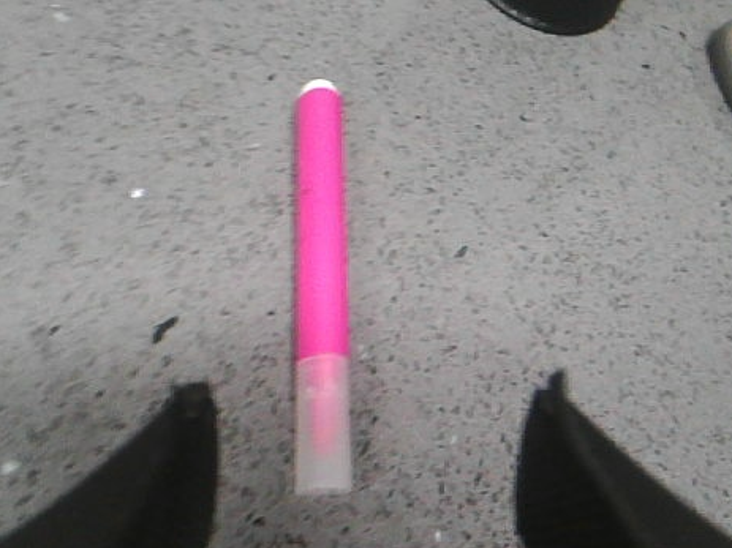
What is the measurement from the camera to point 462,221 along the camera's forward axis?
0.27 m

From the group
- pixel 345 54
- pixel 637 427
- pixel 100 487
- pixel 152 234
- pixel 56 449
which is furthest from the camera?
pixel 345 54

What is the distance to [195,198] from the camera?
0.24 metres

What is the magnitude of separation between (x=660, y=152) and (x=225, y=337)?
195 millimetres

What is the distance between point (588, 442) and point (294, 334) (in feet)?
0.49

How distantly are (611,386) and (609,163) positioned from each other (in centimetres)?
9.2

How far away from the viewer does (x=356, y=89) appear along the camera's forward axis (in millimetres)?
281

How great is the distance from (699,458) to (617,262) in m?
0.07

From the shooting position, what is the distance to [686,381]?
0.27 m

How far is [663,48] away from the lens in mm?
343

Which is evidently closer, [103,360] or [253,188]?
[103,360]

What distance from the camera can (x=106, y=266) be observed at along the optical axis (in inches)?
8.92

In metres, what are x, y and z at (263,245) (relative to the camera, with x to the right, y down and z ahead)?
(-0.032, -0.009, 0.245)

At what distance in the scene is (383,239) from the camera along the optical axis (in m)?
0.26

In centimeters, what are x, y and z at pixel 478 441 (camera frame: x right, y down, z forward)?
(3.4, 5.0, 24.0)

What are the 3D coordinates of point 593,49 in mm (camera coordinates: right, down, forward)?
(98, -96, 328)

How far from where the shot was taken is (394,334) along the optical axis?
246 mm

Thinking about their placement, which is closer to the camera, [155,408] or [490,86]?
[155,408]

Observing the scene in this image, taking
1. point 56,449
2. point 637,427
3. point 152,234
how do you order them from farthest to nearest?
point 637,427
point 152,234
point 56,449

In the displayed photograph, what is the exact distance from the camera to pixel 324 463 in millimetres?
213

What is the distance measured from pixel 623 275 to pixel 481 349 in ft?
0.22

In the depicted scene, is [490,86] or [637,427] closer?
[637,427]

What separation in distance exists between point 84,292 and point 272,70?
103mm
